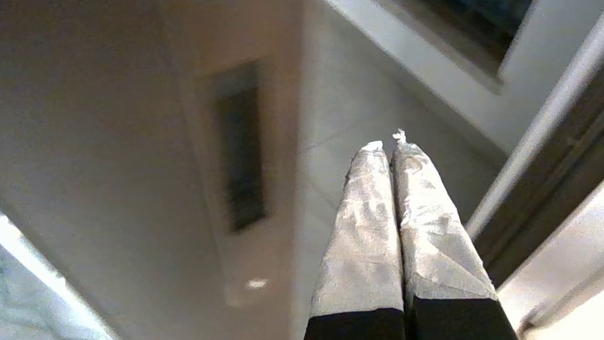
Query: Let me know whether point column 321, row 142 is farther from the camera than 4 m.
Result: No
